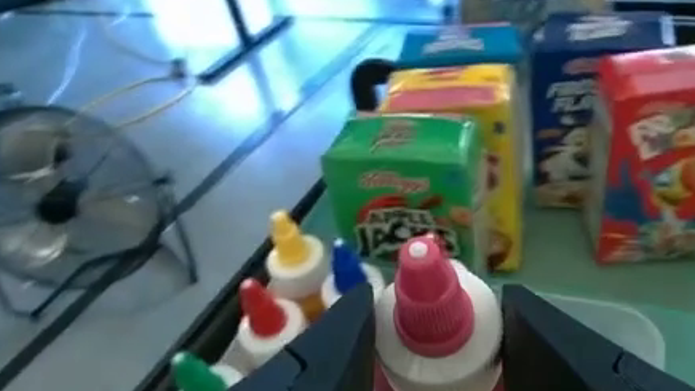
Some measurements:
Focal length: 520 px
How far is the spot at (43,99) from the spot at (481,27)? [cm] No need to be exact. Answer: My estimate is 318 cm.
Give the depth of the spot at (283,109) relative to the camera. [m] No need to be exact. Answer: 2.36 m or so.
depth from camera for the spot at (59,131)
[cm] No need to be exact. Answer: It's 144 cm away.
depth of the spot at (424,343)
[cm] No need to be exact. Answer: Roughly 9 cm.
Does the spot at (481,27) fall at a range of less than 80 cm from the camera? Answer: Yes.
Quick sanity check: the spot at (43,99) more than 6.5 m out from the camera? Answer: No.
